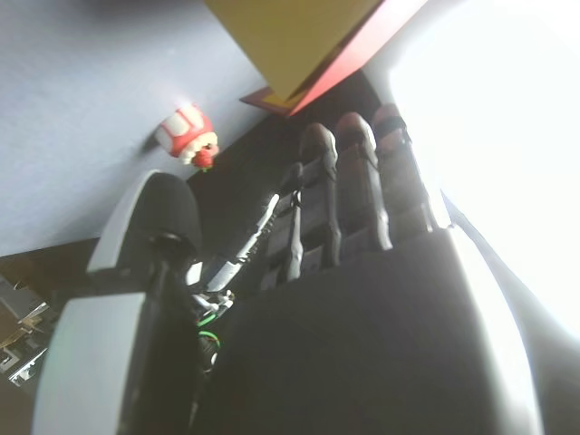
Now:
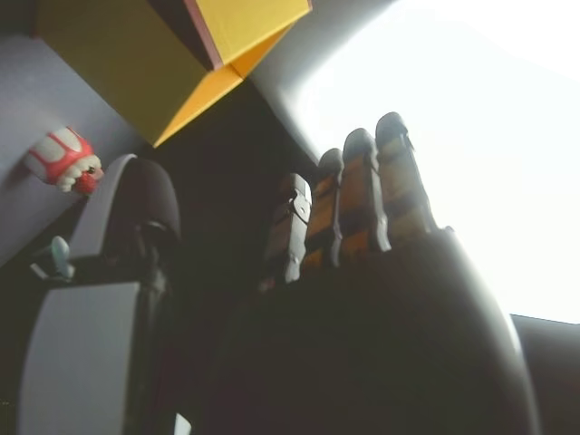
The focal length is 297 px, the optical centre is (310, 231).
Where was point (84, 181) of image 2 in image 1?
[202, 156]
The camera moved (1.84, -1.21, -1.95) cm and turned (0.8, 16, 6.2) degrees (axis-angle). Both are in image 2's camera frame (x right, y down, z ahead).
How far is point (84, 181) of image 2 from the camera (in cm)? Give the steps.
In image 1: (202, 156)
Lens distortion: small
With the camera's turn undone = (202, 156) rotated by (-0.8, -16, -6.2) degrees = (86, 167)
Disparity in y = 167 − 181 = -14 px
Pixels from centre = 167 − 231 = -64 px
Depth = (focal length × move down − pixels from centre × move ahead) / disparity = (297 × (-1.21) − (-64) × (-1.95)) / (-14) = (-359.37 − 124.8) / (-14) = -484.17 / (-14) = 34.6 cm
